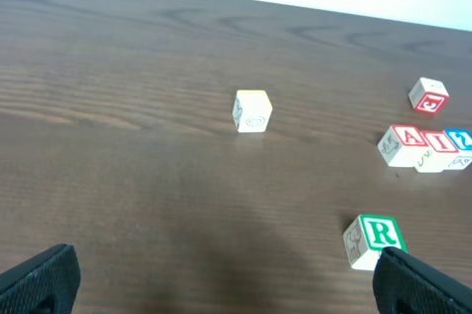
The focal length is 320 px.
left or right to line up w/ the red-and-white block at x=441, y=153?
=> Right
Are the gripper fingertips closer than 20 centimetres to the cube at x=427, y=93?
=> No
How much approach distance remains between the fingertips and the red-and-white block at x=441, y=153? Roughly is fine. Write numbers in words.
=> Twenty-one centimetres
